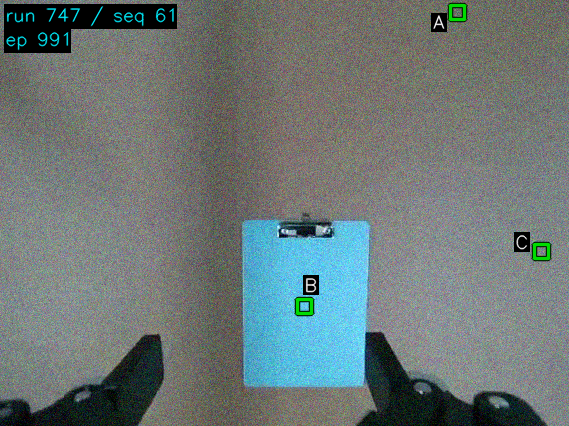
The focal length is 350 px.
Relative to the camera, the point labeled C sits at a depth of 60.8 cm.
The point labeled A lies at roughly 57.3 cm from the camera.
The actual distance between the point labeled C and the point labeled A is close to 44.0 cm.
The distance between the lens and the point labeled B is 61.5 cm.
